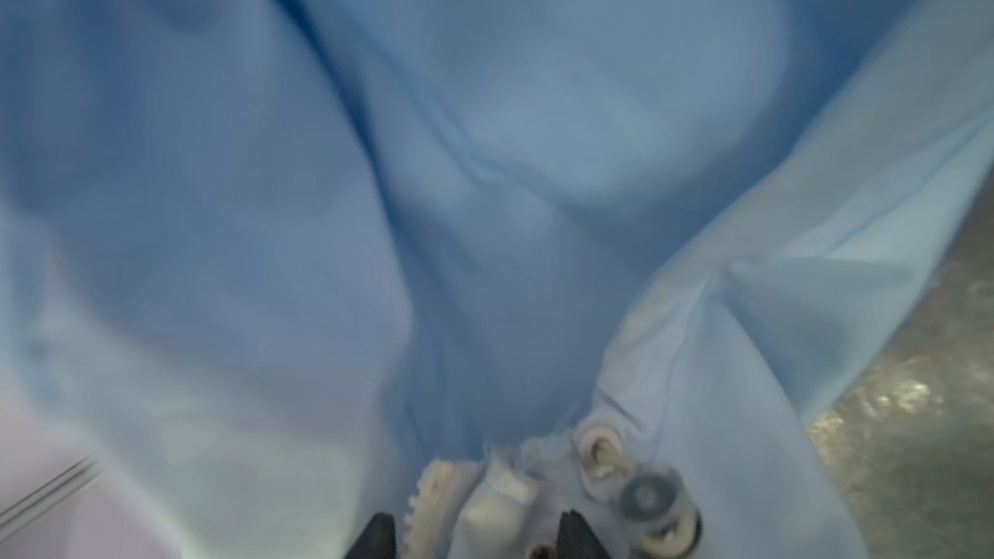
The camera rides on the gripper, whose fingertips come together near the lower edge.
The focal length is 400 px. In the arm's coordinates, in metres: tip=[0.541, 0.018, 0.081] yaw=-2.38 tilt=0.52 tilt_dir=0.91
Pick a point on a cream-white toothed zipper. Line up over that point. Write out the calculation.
Cream-white toothed zipper: at (431, 532)
Where the gripper would land: (470, 534)
Error right in the image ~ -0.004 m
Error up in the image ~ 0.010 m
Image right, in the arm's axes = (cos(yaw), sin(yaw)) = (cos(-2.38), sin(-2.38)) = (-0.724, -0.690)
Image up, in the arm's axes = (-sin(yaw), cos(yaw)) = (0.690, -0.724)
Move = error right * image right + error up * image up = -0.004 * (-0.724, -0.690) + 0.010 * (0.690, -0.724) = (0.010, -0.004) m
Target = tip + move = (0.541, 0.018) + (0.010, -0.004) = (0.551, 0.014) m
Distance to move = sqrt(0.010**2 + (-0.004)**2) = 0.011 m
Lined up before moving (within 0.02 m)? 0.011 < 0.02, so yes
